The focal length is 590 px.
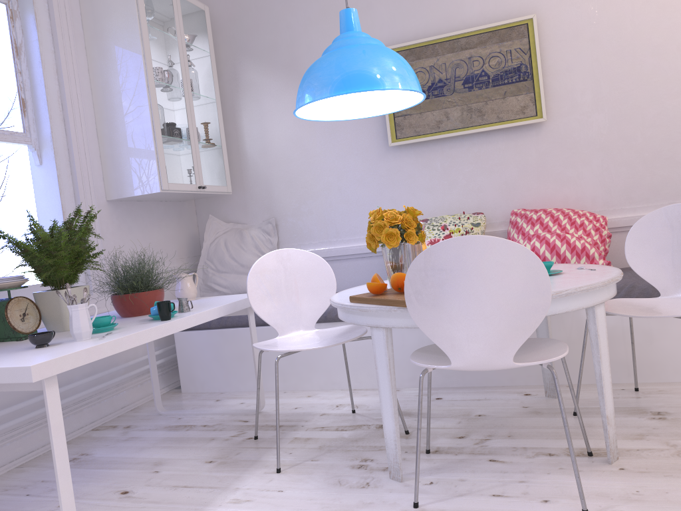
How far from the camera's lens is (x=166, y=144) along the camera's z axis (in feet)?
11.4

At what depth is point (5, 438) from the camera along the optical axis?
2726 mm

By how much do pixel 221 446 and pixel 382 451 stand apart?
756 mm

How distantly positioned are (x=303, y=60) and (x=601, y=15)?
6.14 ft

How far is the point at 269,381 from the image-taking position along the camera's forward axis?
348 cm

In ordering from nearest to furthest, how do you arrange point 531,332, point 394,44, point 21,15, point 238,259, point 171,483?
point 531,332 → point 171,483 → point 21,15 → point 394,44 → point 238,259

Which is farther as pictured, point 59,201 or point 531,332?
point 59,201

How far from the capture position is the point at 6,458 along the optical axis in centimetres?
270

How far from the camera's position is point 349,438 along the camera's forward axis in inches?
101

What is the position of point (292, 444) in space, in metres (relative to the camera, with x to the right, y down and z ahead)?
(-0.21, 0.82, 2.57)

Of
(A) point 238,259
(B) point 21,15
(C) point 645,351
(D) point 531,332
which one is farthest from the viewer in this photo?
(A) point 238,259

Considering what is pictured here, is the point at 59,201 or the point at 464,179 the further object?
the point at 464,179

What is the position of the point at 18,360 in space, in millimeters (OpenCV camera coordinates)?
(-997, 324, 1825)

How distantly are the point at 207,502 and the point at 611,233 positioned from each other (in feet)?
8.88

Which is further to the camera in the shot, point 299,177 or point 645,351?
point 299,177

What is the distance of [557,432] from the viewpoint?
7.69 feet

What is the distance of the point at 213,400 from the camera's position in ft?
11.3

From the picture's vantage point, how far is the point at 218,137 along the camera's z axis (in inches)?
159

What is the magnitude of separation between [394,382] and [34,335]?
124 centimetres

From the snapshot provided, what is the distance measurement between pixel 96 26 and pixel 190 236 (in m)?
1.51

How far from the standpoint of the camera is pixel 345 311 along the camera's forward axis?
2.22 metres

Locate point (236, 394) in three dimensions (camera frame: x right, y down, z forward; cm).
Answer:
(-62, 83, 351)

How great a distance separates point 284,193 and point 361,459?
89.6 inches
